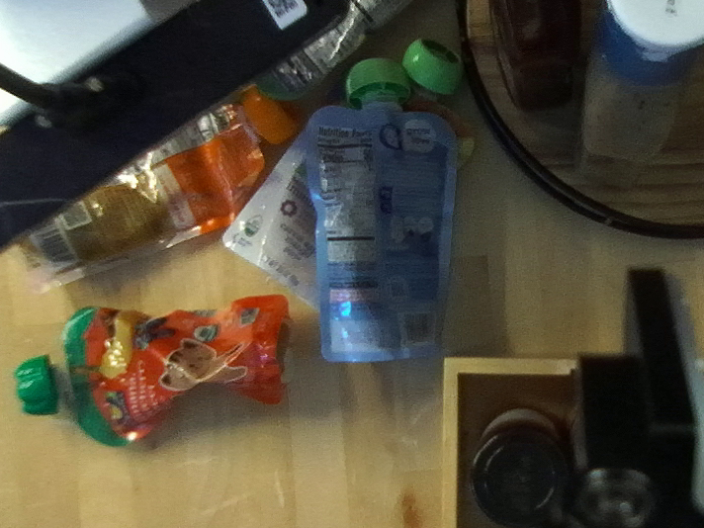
At what distance from the camera does pixel column 331, row 283 appear (cm)? Number only.
52.4
At what distance from the camera does pixel column 128, row 271 appear (cm)? Number only.
58.6
At what distance from the camera does pixel column 43, row 57 appear (cm)? Number only.
30.9
